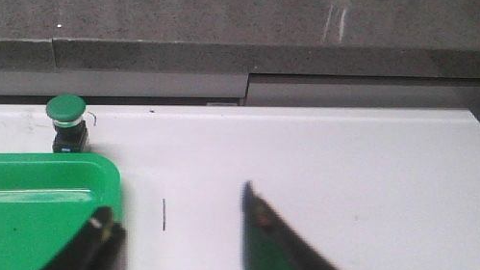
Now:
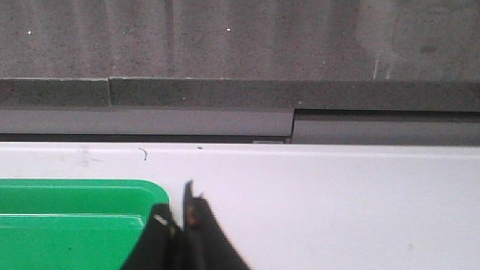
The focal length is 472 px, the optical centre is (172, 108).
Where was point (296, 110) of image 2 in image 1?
[251, 74]
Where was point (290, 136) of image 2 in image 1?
[244, 97]
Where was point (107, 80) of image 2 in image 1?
[50, 41]
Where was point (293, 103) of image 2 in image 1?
[249, 68]
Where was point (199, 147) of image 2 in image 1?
[152, 110]
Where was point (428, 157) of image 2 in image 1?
[376, 121]
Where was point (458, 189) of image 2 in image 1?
[403, 155]
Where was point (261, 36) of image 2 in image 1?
out of view
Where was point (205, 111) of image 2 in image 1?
[157, 73]
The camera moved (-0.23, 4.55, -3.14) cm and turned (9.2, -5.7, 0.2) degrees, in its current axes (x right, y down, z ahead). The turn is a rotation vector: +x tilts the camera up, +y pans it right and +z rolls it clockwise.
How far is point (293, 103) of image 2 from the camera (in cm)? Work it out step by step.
Same point in image 1: (249, 68)
Lens distortion: small
With the camera's turn undone = (249, 68) rotated by (-9.2, 5.7, -0.2) degrees = (298, 144)
Disparity in y = 144 − 103 = 41 px
Pixels from centre = 144 − 108 = 36 px
Depth = (focal length × move down − pixels from centre × move ahead) / disparity = (472 × 4.55 − 36 × (-3.14)) / 41 = (2147.6 − (-113.04)) / 41 = 2260.64 / 41 = 55.1 cm
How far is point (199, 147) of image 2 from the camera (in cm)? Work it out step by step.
Same point in image 1: (152, 110)
Lens distortion: small
With the camera's turn undone = (152, 110) rotated by (-9.2, 5.7, -0.2) degrees = (199, 187)
Disparity in y = 187 − 147 = 40 px
Pixels from centre = 187 − 108 = 79 px
Depth = (focal length × move down − pixels from centre × move ahead) / disparity = (472 × 4.55 − 79 × (-3.14)) / 40 = (2147.6 − (-248.06)) / 40 = 2395.66 / 40 = 59.9 cm
